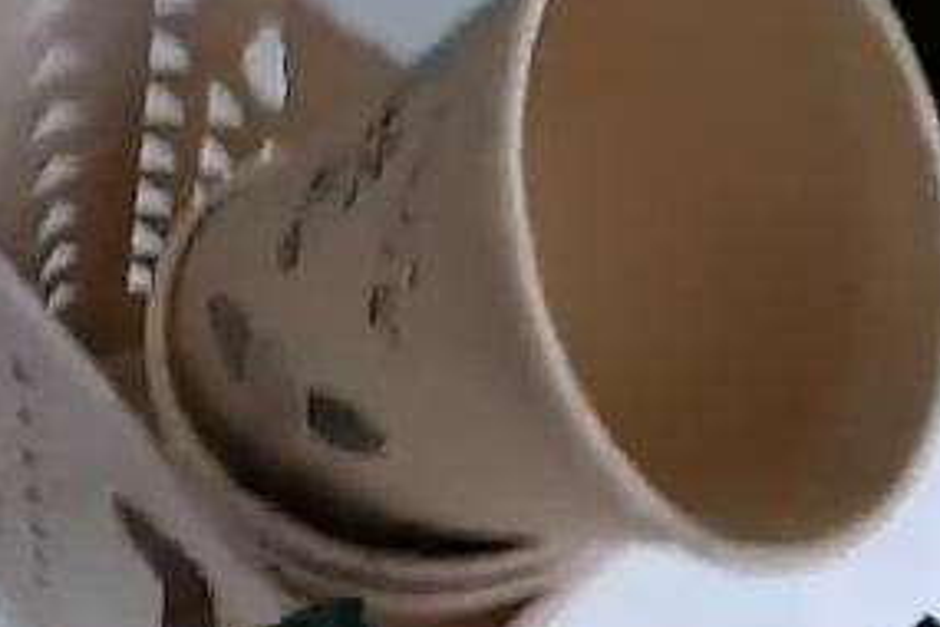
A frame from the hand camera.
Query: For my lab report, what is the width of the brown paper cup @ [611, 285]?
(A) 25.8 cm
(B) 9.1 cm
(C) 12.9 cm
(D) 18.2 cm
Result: B
